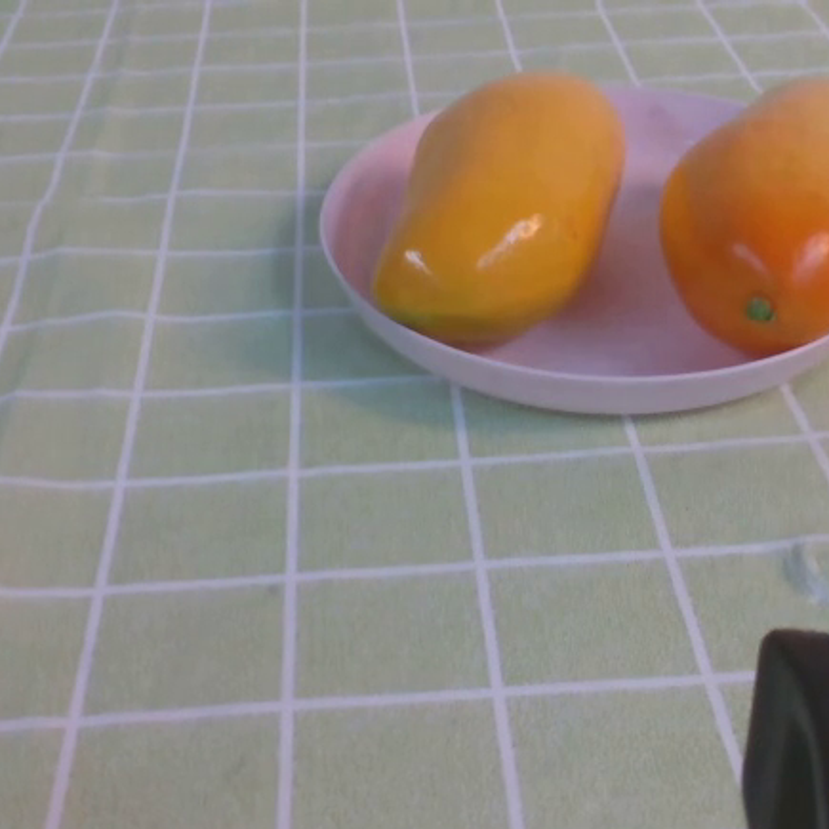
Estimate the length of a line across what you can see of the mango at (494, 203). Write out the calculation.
True size ~ 6.3 cm
Opposite edges: (408, 174), (602, 239)
Size in the image = sqrt((602 - 408)**2 + (239 - 174)**2) = 205 px
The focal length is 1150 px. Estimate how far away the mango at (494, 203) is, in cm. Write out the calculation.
Distance from the camera = focal length * true size / size in the image = 1150 * 6.3 / 205 = 35.3 cm
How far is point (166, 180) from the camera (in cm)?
45.7
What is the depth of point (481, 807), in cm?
24.3
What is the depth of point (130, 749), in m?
0.258
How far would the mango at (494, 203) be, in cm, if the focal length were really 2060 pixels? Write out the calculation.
Distance from the camera = focal length * true size / size in the image = 2060 * 6.3 / 205 = 63.3 cm
